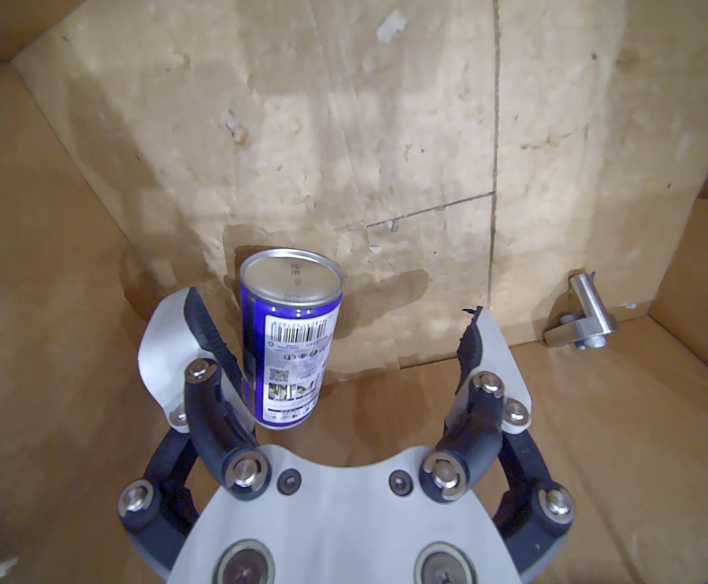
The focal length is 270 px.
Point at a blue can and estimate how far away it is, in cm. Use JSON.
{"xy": [291, 291], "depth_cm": 10.8}
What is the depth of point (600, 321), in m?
0.138
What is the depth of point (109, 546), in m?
0.081
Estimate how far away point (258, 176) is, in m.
0.114
